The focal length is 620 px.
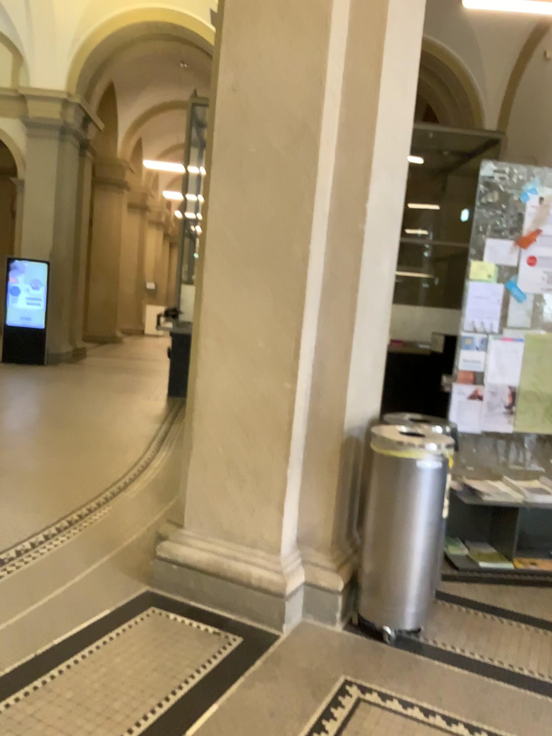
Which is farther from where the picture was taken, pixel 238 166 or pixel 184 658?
pixel 238 166

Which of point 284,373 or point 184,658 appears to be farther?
point 284,373

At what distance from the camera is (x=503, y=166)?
388 cm

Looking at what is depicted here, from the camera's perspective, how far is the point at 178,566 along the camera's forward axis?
2941mm

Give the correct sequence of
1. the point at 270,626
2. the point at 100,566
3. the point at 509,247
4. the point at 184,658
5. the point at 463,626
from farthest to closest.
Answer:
the point at 509,247, the point at 100,566, the point at 463,626, the point at 270,626, the point at 184,658

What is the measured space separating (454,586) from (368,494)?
1033mm

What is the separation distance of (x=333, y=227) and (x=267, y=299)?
45 cm

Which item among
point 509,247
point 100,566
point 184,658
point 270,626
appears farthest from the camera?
point 509,247

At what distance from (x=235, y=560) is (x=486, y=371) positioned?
6.50ft

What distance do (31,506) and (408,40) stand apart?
3.40m

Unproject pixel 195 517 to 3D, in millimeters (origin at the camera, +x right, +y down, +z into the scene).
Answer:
(-397, 737, 3021)

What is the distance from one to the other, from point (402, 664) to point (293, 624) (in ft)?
1.62

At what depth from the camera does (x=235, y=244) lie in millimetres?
2838

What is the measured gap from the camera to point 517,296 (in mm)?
3797

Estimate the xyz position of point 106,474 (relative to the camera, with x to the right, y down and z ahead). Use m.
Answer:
(-1.28, 0.81, 4.65)

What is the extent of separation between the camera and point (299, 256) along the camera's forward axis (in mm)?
2711

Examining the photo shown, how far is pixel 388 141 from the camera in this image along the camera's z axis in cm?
284

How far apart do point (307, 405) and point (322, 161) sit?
1.09 meters

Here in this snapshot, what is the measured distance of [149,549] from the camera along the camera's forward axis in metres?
3.47

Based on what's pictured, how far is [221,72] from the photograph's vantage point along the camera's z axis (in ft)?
9.36

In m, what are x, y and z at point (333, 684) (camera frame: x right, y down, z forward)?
(0.22, 1.22, 2.38)

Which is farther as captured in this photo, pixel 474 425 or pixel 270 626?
pixel 474 425

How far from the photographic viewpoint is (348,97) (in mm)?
2732
